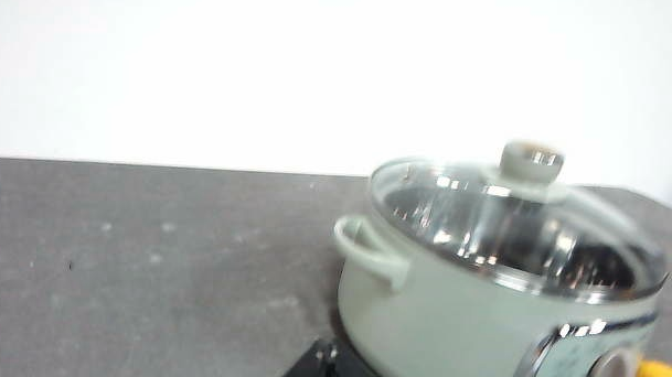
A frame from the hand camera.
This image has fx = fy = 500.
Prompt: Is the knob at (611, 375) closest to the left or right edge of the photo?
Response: right

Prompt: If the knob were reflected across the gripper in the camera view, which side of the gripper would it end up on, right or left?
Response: left

